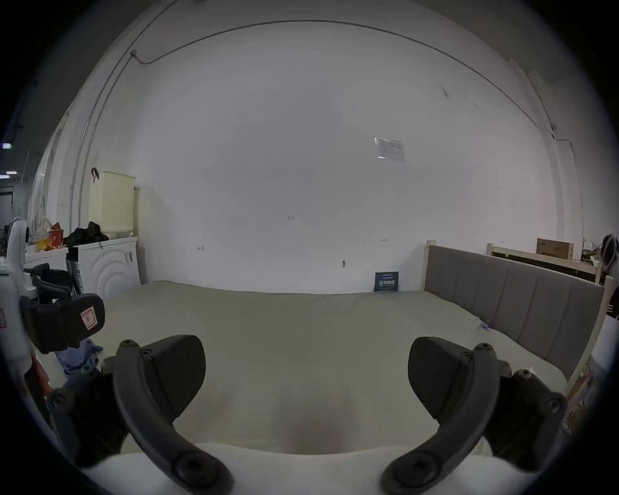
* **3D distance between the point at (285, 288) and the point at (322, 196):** 63 cm.
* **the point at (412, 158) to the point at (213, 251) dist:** 155 cm.
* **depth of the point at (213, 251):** 114 cm.
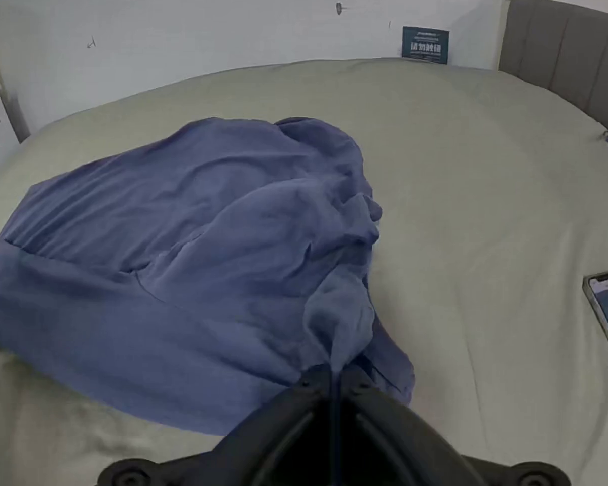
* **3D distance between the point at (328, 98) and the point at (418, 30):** 64 cm.
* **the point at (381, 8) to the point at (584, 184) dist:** 87 cm.
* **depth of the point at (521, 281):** 19 cm.
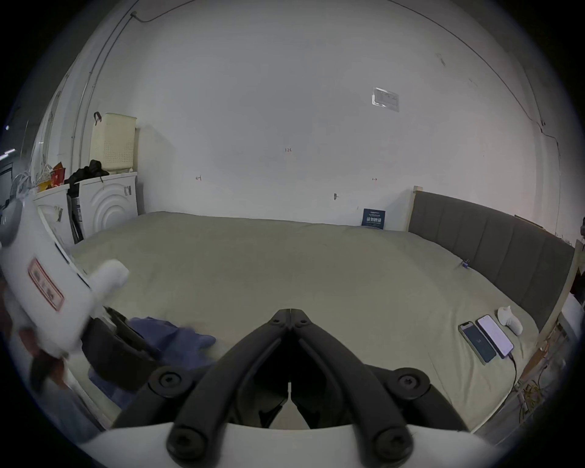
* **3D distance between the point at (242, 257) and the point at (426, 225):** 106 cm.
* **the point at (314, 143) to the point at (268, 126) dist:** 33 cm.
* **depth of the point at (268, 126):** 100 cm.
